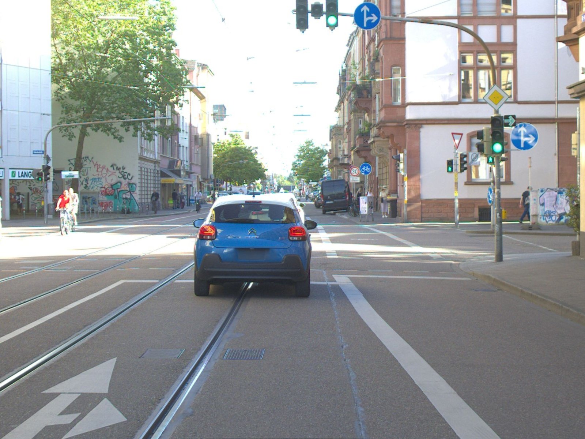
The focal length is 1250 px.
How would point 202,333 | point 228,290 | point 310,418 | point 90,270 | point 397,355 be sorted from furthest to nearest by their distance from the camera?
1. point 90,270
2. point 228,290
3. point 202,333
4. point 397,355
5. point 310,418

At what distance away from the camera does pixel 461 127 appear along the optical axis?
53.8m

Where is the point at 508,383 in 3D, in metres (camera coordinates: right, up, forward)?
(1.73, -1.30, 10.06)

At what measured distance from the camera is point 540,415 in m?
8.63

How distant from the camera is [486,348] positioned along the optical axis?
12423mm

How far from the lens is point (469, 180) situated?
5969 centimetres

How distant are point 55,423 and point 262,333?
5.31m

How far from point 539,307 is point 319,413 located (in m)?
9.21

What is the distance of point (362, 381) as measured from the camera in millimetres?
10030

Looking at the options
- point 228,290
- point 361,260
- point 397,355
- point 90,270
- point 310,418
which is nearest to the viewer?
point 310,418

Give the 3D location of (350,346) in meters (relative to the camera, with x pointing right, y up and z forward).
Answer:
(0.57, -1.24, 12.36)

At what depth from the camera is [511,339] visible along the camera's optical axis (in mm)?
13238

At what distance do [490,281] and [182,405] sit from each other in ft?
44.9

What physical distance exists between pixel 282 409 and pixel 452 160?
51.7 meters

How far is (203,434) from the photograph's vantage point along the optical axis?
7.97m

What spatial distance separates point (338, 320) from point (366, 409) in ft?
19.7

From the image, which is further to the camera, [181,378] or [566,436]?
[181,378]

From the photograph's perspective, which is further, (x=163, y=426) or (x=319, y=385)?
(x=319, y=385)

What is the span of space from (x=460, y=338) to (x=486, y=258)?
15.8 metres

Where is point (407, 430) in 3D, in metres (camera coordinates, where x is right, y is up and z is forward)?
(0.74, -1.34, 8.03)

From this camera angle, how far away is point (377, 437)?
7813mm

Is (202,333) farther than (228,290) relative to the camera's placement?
No

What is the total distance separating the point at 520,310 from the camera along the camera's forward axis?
1668cm
